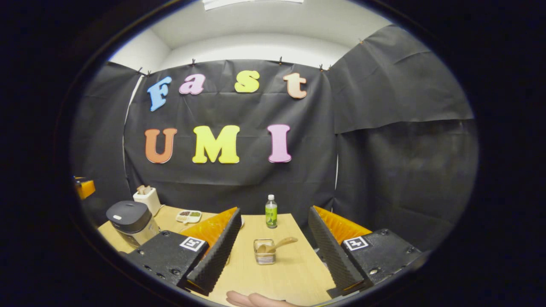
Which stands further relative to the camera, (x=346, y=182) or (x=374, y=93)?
(x=346, y=182)

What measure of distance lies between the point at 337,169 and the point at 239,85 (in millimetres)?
1065

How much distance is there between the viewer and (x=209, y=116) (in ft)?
2.940

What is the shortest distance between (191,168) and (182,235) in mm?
952

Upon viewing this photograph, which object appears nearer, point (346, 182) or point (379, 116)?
point (379, 116)

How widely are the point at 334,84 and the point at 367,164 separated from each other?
75.9cm

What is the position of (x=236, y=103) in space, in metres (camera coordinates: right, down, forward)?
(-0.257, -0.444, 0.925)

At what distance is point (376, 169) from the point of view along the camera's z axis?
0.612 metres

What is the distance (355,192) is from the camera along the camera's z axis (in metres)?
0.776

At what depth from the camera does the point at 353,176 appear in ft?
2.635

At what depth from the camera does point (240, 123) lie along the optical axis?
37.54 inches

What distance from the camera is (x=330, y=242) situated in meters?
0.074

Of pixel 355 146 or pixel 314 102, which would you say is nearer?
pixel 355 146

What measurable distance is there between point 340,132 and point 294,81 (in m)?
0.600

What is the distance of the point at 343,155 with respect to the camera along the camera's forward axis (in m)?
0.906

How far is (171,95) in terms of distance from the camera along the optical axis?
2.572 ft

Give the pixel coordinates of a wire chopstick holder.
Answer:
(265, 252)

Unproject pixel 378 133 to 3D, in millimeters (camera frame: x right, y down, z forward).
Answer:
(591, -147, 579)
